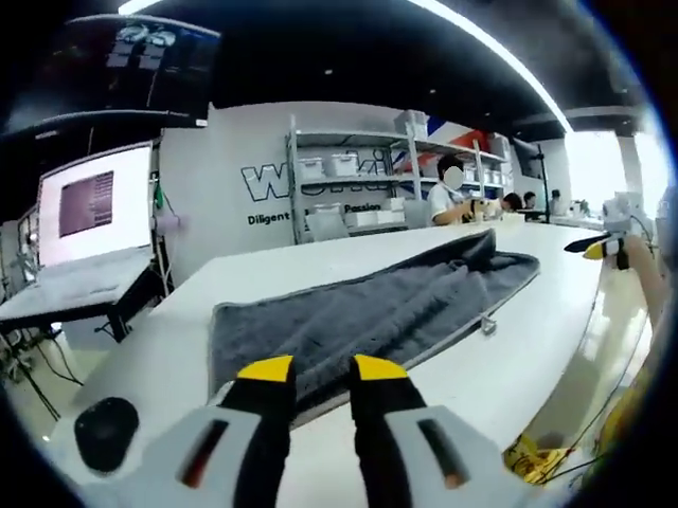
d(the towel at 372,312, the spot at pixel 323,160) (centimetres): 231
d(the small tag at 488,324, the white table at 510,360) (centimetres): 8
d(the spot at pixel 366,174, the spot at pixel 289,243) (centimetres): 141
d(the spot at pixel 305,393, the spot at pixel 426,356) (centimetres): 14
